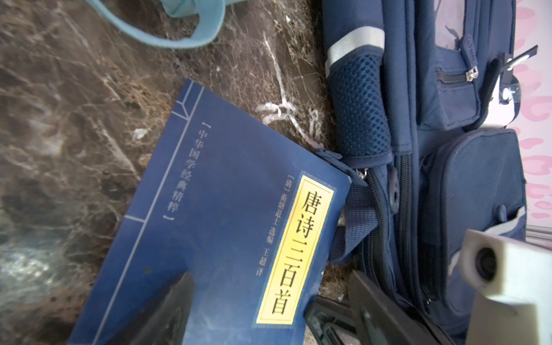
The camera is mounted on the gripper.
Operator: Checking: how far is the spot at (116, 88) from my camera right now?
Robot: ~9.0 cm
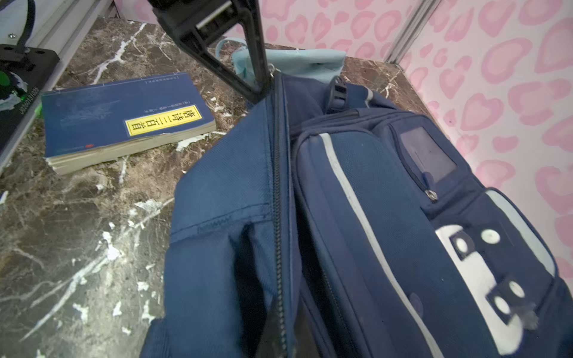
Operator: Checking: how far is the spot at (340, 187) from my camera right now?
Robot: ~16.1 cm
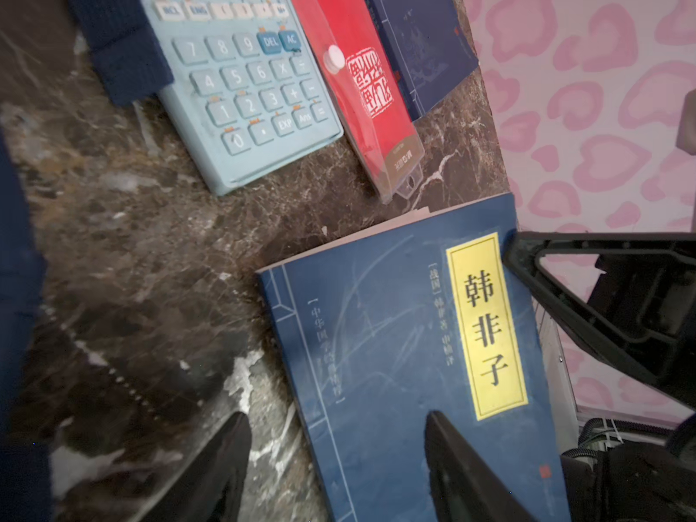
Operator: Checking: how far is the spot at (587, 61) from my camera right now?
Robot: ~37.9 cm
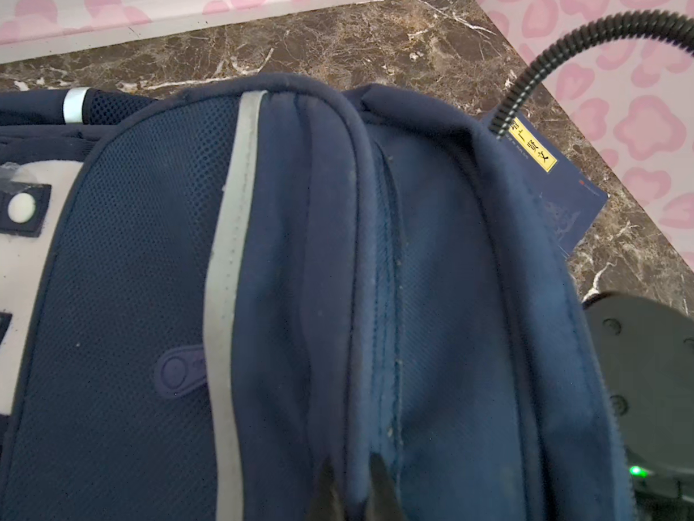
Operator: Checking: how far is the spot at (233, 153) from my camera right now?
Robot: ~13.1 cm
